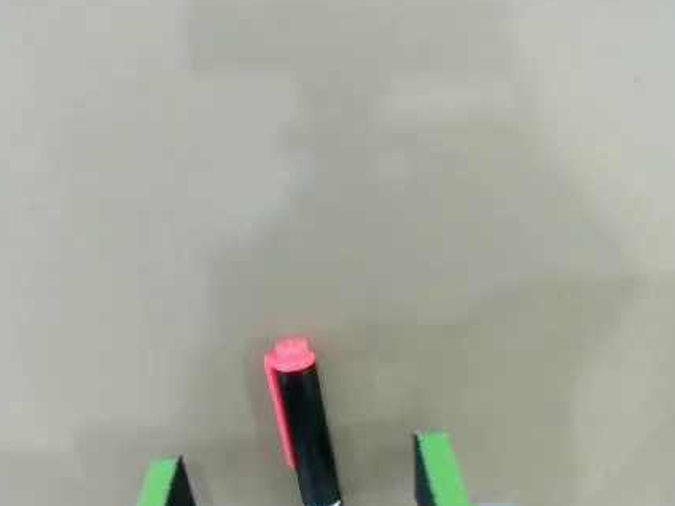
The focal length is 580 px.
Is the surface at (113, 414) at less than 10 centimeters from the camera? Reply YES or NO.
NO.
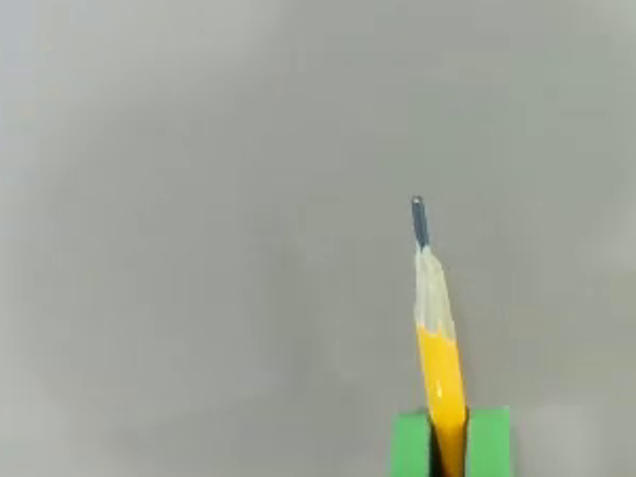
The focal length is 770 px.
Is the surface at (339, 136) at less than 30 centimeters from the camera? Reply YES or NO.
YES.
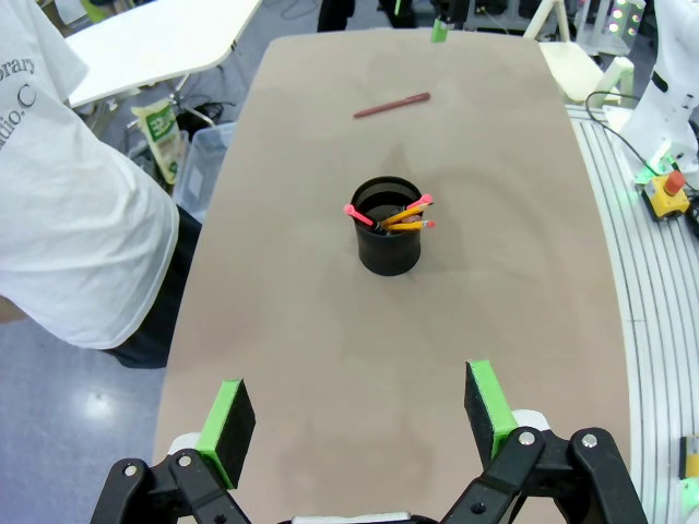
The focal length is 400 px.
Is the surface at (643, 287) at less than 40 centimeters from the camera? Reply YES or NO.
NO.
